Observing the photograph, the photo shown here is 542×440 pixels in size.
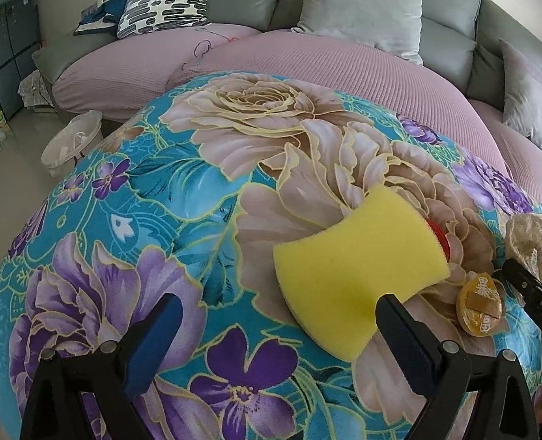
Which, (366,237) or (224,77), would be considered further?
(224,77)

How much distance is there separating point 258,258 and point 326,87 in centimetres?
29.6

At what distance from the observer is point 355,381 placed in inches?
4.64

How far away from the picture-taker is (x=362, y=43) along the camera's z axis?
52.7cm

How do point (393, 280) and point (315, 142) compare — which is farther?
point (315, 142)

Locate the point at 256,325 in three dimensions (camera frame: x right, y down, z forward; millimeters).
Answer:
(-9, 63, 135)

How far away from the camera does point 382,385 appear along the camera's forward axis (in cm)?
11.6

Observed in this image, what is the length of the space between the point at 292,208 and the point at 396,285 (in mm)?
93

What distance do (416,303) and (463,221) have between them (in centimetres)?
11.6

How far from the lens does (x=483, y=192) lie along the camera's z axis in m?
0.220

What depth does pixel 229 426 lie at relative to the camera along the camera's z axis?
99 mm

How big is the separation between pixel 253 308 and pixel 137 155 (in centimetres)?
18.0

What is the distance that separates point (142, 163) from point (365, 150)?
0.219 meters

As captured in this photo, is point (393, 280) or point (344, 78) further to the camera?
point (344, 78)

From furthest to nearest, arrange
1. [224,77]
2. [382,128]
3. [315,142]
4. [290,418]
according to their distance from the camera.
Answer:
[224,77], [382,128], [315,142], [290,418]

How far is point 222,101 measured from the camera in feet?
0.872

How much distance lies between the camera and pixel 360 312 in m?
0.115

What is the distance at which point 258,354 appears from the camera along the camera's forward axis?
4.90 inches

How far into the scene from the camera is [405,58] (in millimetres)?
513

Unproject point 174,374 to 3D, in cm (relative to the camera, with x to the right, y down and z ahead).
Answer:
(-5.8, 9.1, 11.4)

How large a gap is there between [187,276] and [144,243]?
0.044 m

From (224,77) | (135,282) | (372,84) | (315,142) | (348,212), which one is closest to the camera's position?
(135,282)

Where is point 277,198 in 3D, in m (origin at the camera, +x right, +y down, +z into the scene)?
(0.005, -0.017, 0.183)
